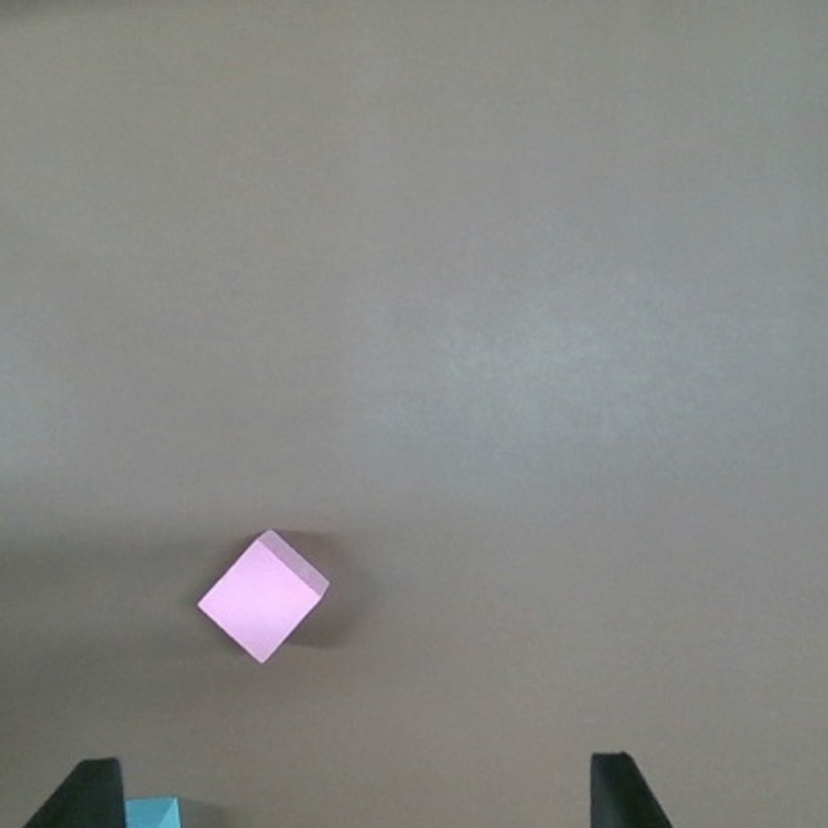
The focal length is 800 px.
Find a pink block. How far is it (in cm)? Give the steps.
Position in the image: (273, 587)
Edges: (234, 566), (297, 625)
Apparent span = sqrt((297 - 234)^2 + (625 - 566)^2) = 86 px
Physical span ≈ 5.7 cm
Distance = focal length * physical span / apparent span = 800 * 5.7 / 86 = 53.0 cm
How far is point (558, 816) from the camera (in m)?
0.596
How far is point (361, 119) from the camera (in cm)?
56.8
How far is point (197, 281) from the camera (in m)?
0.576
